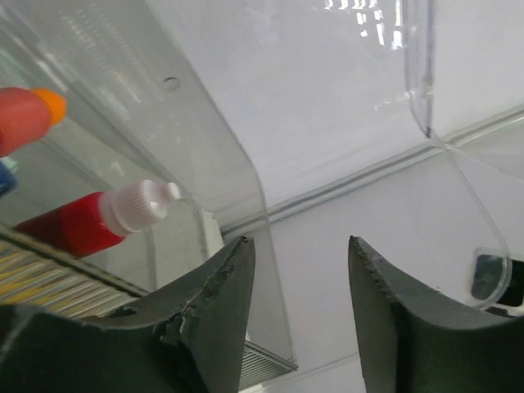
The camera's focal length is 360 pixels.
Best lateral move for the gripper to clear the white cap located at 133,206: right.
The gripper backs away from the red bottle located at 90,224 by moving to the right.
